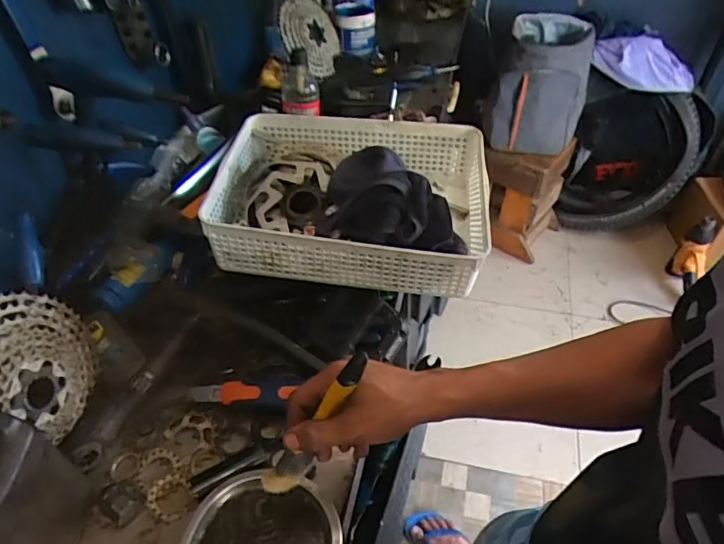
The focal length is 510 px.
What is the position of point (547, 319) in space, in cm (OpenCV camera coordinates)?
(62.5, 16.1, 171.8)

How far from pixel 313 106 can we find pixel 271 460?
599 mm

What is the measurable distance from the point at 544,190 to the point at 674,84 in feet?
1.700

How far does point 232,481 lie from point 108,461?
157 mm

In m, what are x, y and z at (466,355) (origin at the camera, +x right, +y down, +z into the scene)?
(0.338, 0.270, 1.657)

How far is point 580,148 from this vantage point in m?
1.945

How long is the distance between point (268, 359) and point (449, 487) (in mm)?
923

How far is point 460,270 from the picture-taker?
0.558 m

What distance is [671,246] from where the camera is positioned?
6.272ft

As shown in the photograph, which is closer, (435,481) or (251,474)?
(251,474)

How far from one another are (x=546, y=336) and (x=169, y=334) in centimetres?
133.9

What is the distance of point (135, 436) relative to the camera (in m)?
0.595

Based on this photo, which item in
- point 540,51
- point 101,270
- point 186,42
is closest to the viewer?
point 101,270

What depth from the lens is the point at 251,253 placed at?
58.9 cm

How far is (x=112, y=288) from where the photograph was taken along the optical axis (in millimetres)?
678

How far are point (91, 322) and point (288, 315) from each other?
0.240 metres

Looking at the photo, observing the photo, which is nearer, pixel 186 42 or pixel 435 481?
pixel 186 42

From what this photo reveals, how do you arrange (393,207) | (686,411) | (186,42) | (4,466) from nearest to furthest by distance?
(686,411) → (4,466) → (393,207) → (186,42)

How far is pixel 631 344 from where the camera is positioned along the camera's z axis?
17.06 inches

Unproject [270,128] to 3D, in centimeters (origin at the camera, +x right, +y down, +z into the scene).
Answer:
(-13.0, -20.3, 72.5)

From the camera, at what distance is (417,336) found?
1408 millimetres

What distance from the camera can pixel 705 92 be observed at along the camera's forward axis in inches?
67.78

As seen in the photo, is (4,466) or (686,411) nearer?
(686,411)
